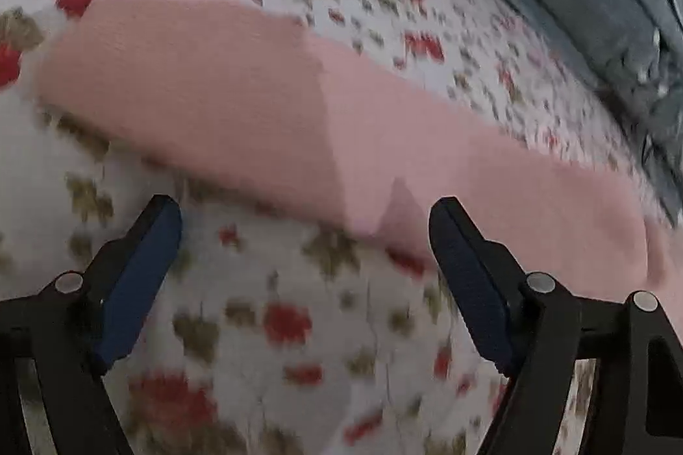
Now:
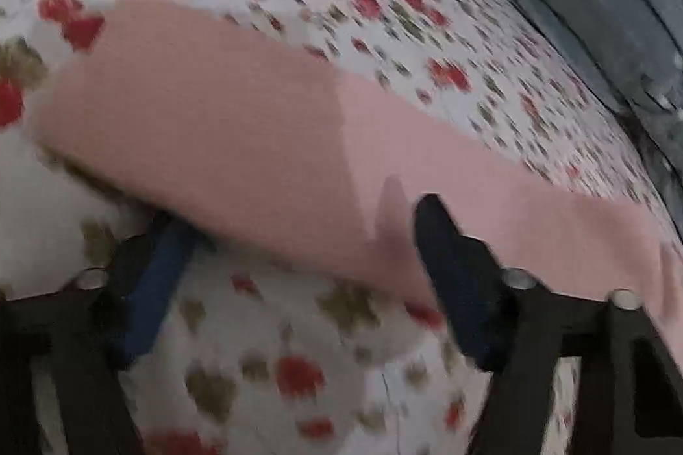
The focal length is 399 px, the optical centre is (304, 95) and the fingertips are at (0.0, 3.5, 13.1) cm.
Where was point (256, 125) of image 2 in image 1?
[239, 80]
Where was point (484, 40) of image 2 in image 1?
[459, 16]
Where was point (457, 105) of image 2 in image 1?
[432, 73]
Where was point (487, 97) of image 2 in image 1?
[462, 67]
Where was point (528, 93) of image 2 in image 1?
[505, 66]
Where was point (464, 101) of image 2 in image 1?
[439, 70]
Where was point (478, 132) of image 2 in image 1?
[453, 98]
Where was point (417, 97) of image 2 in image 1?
[393, 63]
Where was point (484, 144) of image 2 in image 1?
[460, 110]
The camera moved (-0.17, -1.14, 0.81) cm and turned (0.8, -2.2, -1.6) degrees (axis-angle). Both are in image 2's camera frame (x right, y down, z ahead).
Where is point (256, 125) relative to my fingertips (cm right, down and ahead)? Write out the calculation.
In image 1: (239, 80)
Lens distortion: small
Corrected for the turn = (239, 80) rotated by (-0.8, 2.2, 1.6) degrees = (255, 84)
Parallax in y = 84 - 125 = -41 px
Pixels from centre = 84 - 95 = -11 px
Depth = (focal length * move down - pixels from centre * move ahead) / parallax = (399 * (-1.14) - (-11) * 0.81) / (-41) = (-454.86 - (-8.91)) / (-41) = -445.95 / (-41) = 10.9 cm
Right of the camera = (x - centre x) * depth / focal length = (256 - 304) * 10.9 / 399 = -1.3 cm
Down from the camera = (y - centre y) * depth / focal length = (125 - 95) * 10.9 / 399 = 0.8 cm
From the fingertips = (right, down, depth) - fingertips = (-1.3, 0.8, 10.9) - (0.0, 3.5, 13.1) = (-1.3, -2.7, -2.2) cm
Would the fingertips close on that exact spot? no
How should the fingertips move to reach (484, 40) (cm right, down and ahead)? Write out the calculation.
In image 1: (459, 16)
Lens distortion: significant, but it mostly cancels in the depth
Corrected for the turn = (459, 16) rotated by (-0.8, 2.2, 1.6) degrees = (479, 25)
Parallax in y = 25 - 40 = -15 px
Pixels from centre = 25 - 95 = -70 px
Depth = (focal length * move down - pixels from centre * move ahead) / parallax = (399 * (-1.14) - (-70) * 0.81) / (-15) = (-454.86 - (-56.7)) / (-15) = -398.16 / (-15) = 26.5 cm
Right of the camera: about 13.0 cm
Down from the camera: about -4.0 cm
From the fingertips = (right, down, depth) - fingertips = (13.0, -4.0, 26.5) - (0.0, 3.5, 13.1) = (13.0, -7.5, 13.4) cm
Would the fingertips close on that exact spot? no
